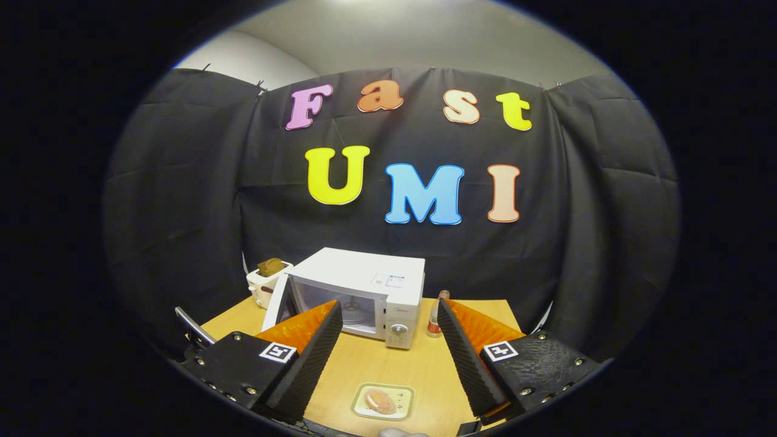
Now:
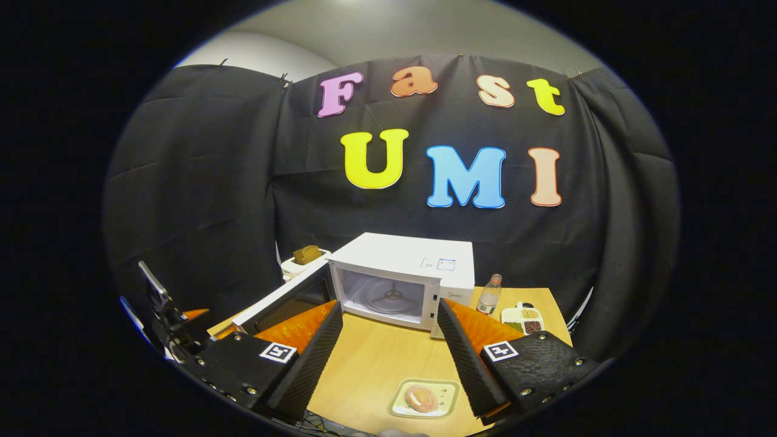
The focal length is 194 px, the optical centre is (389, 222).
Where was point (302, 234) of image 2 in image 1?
[267, 246]
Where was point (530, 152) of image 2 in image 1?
[490, 169]
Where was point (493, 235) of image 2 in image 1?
[449, 250]
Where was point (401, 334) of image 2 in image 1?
[358, 344]
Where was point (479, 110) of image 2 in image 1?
[441, 126]
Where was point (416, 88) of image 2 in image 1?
[381, 103]
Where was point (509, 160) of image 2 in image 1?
[467, 177]
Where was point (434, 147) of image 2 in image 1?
[393, 165]
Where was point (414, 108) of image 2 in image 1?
[378, 124]
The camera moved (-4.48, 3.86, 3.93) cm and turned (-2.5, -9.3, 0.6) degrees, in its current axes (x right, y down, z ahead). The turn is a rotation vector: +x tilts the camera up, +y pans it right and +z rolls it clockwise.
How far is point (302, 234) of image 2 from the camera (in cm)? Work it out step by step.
Same point in image 1: (267, 246)
Lens distortion: too large to triangulate
Depth by eye ~ 96.6 cm
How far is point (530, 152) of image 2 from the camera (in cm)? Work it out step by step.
Same point in image 1: (490, 169)
Lens distortion: too large to triangulate
Depth by eye ~ 63.5 cm
